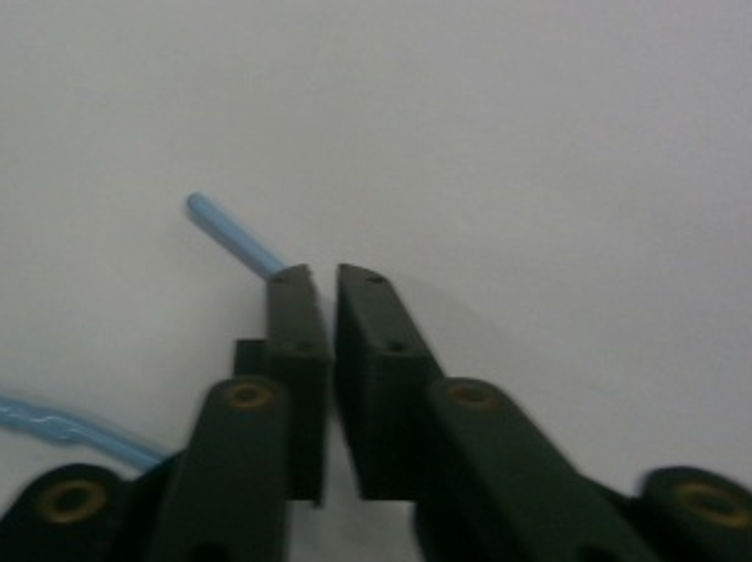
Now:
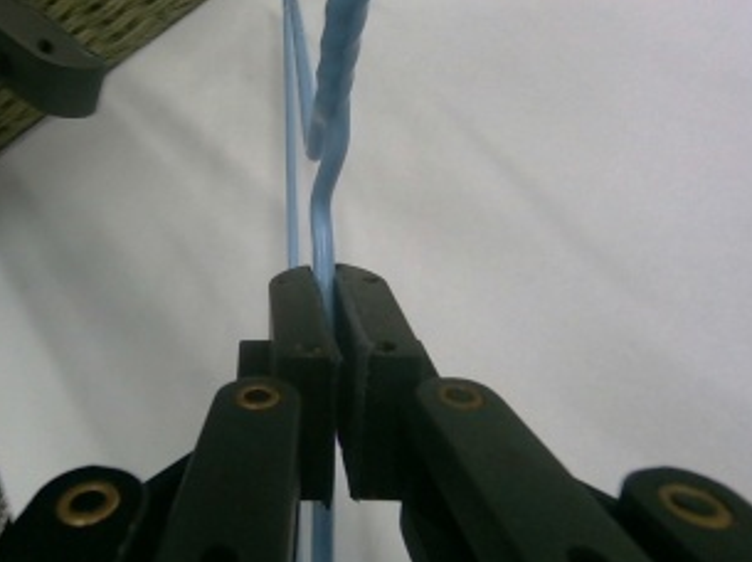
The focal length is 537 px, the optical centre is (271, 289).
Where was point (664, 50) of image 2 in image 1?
[268, 25]
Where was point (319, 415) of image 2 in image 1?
on the gripper
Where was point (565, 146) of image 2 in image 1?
[124, 192]
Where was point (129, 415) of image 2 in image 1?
out of view
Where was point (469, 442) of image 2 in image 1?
on the gripper
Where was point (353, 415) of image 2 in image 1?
on the gripper
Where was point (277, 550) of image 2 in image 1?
on the gripper
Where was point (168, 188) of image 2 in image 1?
out of view
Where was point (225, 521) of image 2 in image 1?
on the gripper
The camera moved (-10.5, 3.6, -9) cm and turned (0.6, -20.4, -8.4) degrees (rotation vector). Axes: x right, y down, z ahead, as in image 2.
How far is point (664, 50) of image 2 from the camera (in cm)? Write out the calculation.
Match in image 1: (268, 25)
Lens distortion: small
With the camera's turn undone = (268, 25) rotated by (-0.6, 20.4, 8.4) degrees = (509, 29)
Disparity in x = 509 - 664 = -155 px
Pixels from centre = 509 - 271 = 238 px
Depth = (focal length · move right - pixels from centre · move ahead) / disparity = (537 · (-10.5) - 238 · (-9)) / (-155) = (-5638.5 - (-2142)) / (-155) = -3496.5 / (-155) = 22.6 cm
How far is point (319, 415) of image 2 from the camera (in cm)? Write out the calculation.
Match in image 1: it moves with the camera, so can't triangulate
Estimated depth ≈ 8.0 cm
